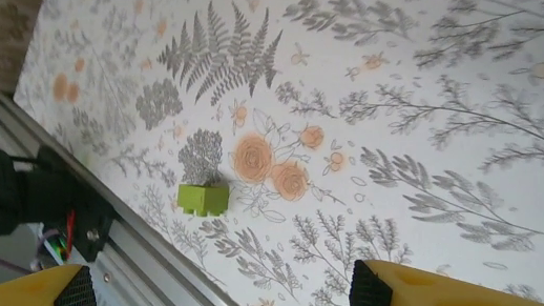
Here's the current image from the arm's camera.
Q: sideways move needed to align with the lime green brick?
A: Left by 1.1 centimeters.
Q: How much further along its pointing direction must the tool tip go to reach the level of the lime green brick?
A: 21.1 centimeters.
